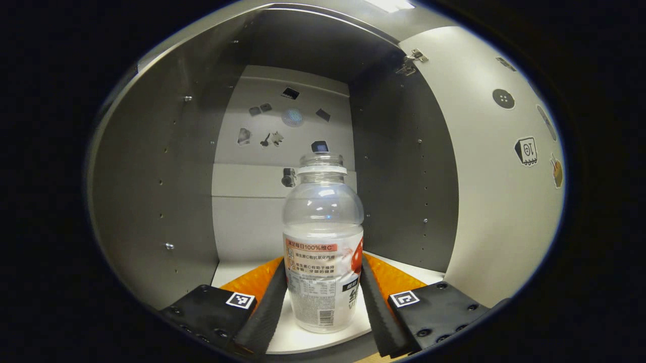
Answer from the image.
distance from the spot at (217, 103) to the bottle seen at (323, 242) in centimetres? 33.6cm
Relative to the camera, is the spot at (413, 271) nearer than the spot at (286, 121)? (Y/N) Y
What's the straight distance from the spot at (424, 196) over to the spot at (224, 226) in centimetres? 39.9cm
